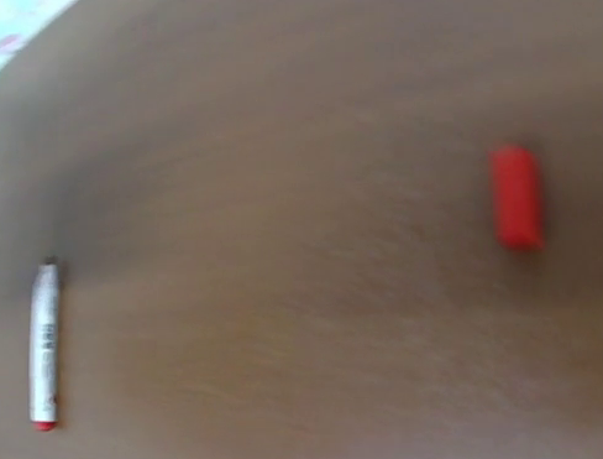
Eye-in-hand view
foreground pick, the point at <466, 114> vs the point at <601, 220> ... The point at <601, 220>.
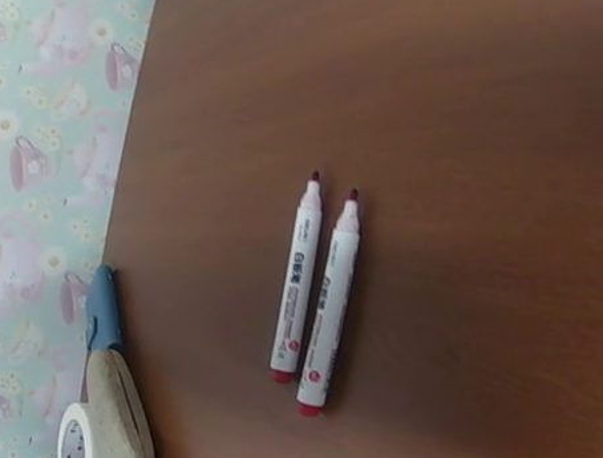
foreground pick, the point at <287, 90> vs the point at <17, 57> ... The point at <287, 90>.
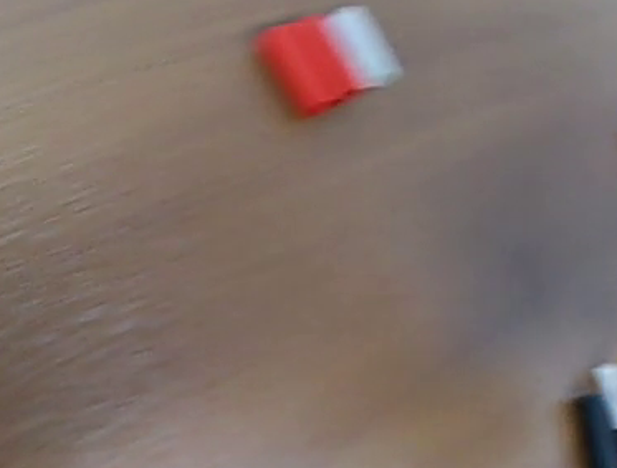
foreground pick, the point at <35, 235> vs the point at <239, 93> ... The point at <35, 235>.
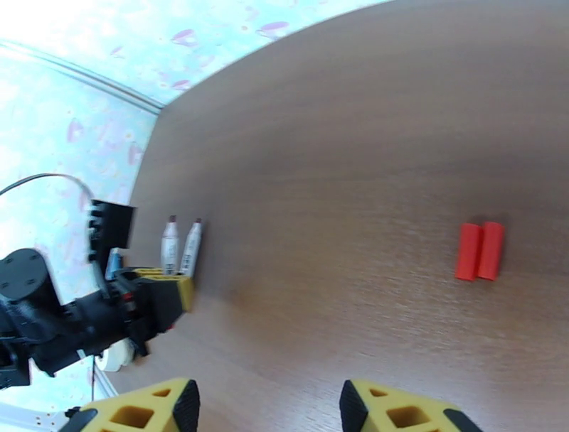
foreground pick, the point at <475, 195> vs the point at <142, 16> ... The point at <475, 195>.
